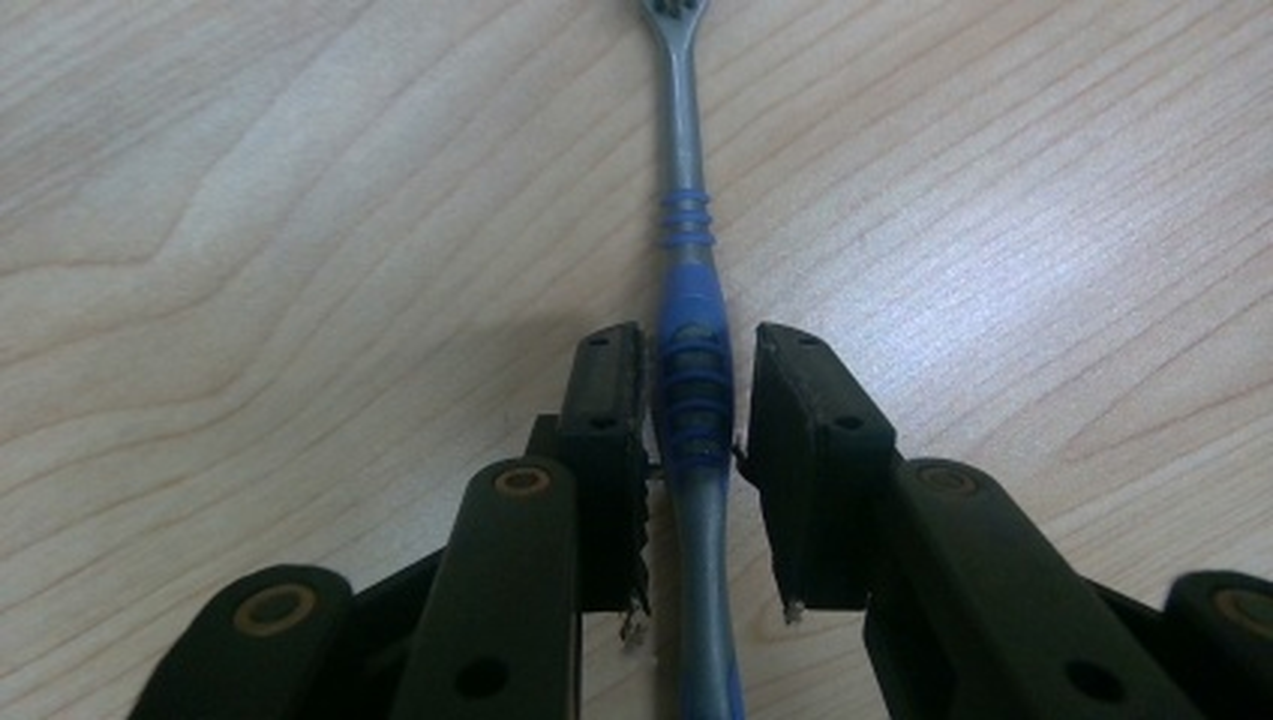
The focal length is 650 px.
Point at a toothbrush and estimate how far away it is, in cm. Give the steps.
Position in the image: (692, 373)
Opposite edges: (657, 361), (732, 358)
Size in the image = sqrt((732 - 657)^2 + (361 - 358)^2) = 75 px
True size: about 1.1 cm
Distance = focal length * true size / size in the image = 650 * 1.1 / 75 = 9.5 cm
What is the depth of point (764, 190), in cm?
11.3
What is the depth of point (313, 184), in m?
0.109
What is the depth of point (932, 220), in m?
0.115
